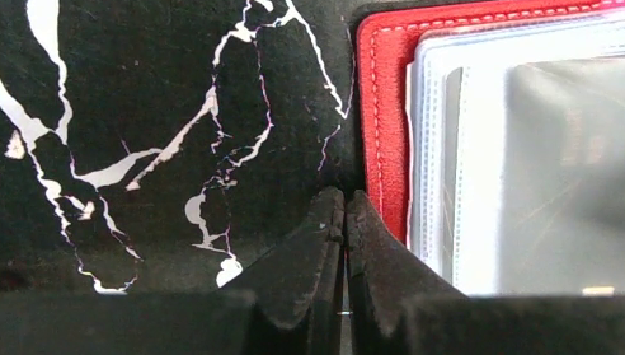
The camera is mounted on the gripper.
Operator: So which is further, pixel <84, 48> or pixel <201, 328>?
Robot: pixel <84, 48>
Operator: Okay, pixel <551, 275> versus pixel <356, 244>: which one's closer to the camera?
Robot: pixel <356, 244>
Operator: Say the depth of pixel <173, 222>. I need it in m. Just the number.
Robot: 0.152
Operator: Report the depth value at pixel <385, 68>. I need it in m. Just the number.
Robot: 0.128
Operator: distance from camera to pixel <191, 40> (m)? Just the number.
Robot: 0.123
